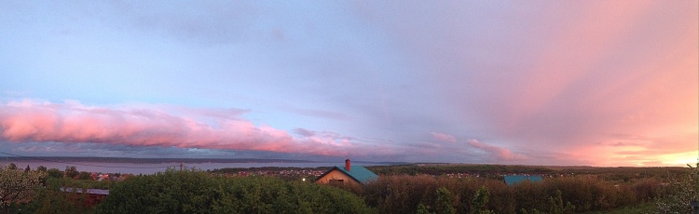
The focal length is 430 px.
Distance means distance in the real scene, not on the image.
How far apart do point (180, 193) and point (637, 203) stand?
2444 centimetres

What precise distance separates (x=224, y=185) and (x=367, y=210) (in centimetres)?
318

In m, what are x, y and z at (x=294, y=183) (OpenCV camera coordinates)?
(-1.21, 1.70, 9.46)

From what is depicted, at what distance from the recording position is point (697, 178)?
9.40 metres

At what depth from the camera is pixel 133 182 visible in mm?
8734

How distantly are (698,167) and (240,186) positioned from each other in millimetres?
10027

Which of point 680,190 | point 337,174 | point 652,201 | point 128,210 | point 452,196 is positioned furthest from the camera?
point 337,174

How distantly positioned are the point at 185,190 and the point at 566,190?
61.8 ft

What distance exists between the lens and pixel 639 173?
6162 centimetres

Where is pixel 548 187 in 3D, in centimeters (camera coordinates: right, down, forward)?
(936, 379, 2012)

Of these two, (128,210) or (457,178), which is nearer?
(128,210)

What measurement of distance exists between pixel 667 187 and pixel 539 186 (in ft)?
16.2

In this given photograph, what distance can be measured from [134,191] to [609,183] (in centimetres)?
2310

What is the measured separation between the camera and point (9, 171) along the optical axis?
14336mm

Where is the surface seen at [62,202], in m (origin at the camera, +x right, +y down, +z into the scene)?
(-6.97, 2.32, 10.40)

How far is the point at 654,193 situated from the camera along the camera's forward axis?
2405 cm

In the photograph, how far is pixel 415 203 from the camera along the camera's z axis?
16.4 meters

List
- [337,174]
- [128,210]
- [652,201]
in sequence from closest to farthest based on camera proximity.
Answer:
1. [128,210]
2. [652,201]
3. [337,174]

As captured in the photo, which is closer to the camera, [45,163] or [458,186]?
[458,186]

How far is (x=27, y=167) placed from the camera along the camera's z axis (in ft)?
92.9

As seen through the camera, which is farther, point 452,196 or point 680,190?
point 452,196

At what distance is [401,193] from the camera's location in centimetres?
1605

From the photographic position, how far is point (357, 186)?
61.3 ft
